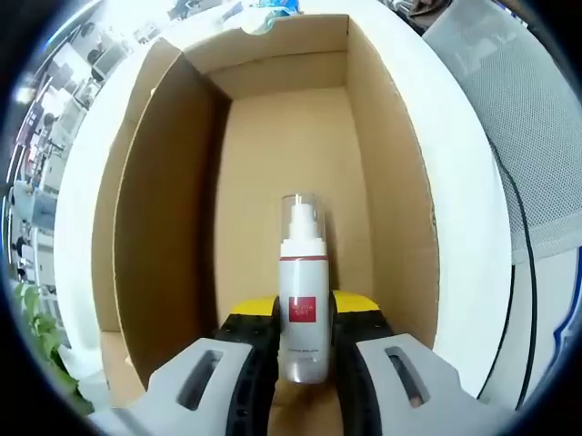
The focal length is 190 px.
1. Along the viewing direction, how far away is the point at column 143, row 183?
95 mm
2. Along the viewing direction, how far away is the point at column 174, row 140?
121 mm
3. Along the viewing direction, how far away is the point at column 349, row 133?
164 mm
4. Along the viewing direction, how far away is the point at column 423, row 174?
63 mm
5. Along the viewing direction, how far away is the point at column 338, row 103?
172 mm
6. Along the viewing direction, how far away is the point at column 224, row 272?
148 mm
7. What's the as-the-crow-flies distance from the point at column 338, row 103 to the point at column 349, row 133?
39 mm
